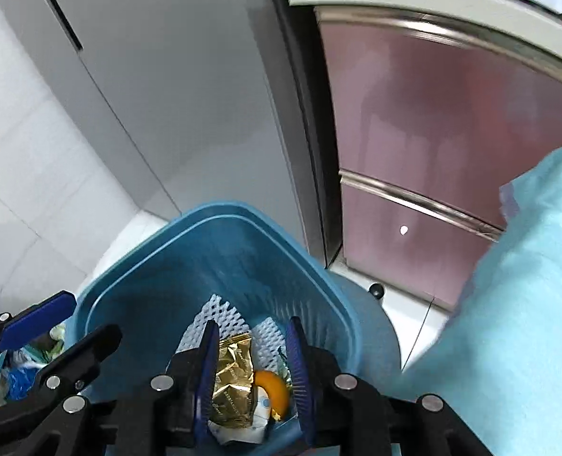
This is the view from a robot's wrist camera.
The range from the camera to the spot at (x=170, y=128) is 63.8cm.
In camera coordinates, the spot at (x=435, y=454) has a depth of 4.6cm.
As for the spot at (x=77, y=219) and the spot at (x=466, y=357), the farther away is the spot at (x=77, y=219).
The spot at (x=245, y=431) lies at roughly 26.1cm from the camera.
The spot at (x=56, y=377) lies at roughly 8.9cm from the camera.
